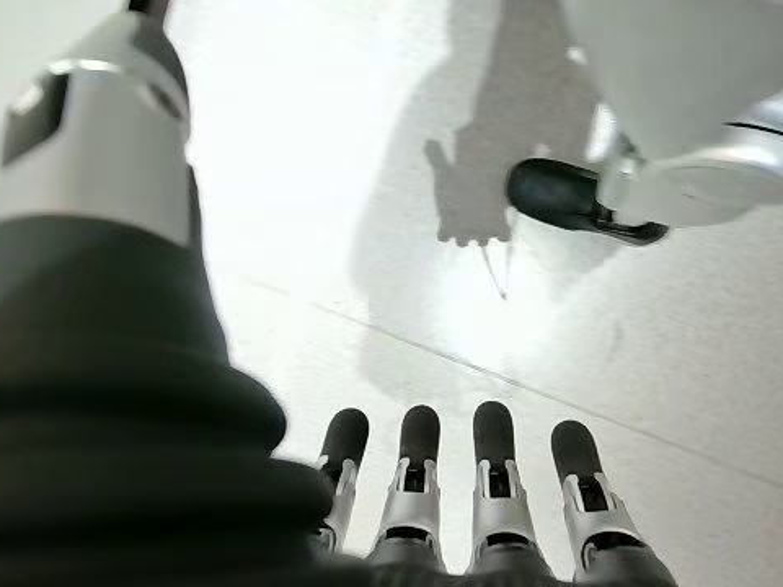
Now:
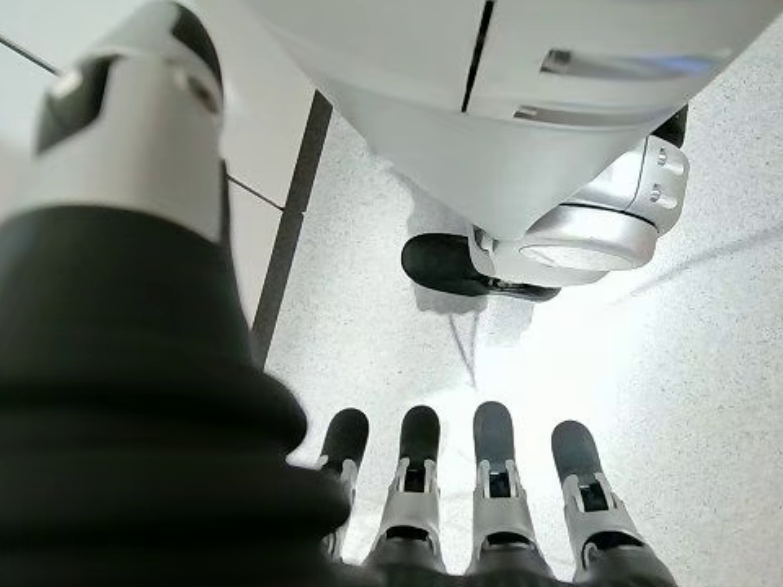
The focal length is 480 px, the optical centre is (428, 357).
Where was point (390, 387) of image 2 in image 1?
[284, 175]
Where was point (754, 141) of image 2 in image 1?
out of view
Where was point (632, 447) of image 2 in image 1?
[514, 249]
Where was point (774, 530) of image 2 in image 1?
[634, 334]
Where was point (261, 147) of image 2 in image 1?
out of view
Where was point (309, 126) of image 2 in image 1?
out of view
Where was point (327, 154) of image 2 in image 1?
out of view
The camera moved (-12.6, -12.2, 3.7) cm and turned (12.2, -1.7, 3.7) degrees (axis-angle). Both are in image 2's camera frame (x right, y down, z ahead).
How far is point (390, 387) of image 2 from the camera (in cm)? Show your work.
Match in image 1: (284, 175)
Lens distortion: small
Corrected for the turn = (284, 175) rotated by (-12.2, 1.7, -3.7) degrees = (299, 294)
Disparity in y = 294 − 387 = -93 px
Pixels from centre = 294 − 357 = -63 px
Depth = (focal length × move down − pixels from centre × move ahead) ÷ disparity = (480 × (-12.2) − (-63) × 3.7) ÷ (-93) = (-5856 − (-233.1)) ÷ (-93) = -5622.9 ÷ (-93) = 60.5 cm
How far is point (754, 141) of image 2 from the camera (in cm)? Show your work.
Match in image 1: out of view, so can't triangulate
Estimated depth ≈ 54.8 cm
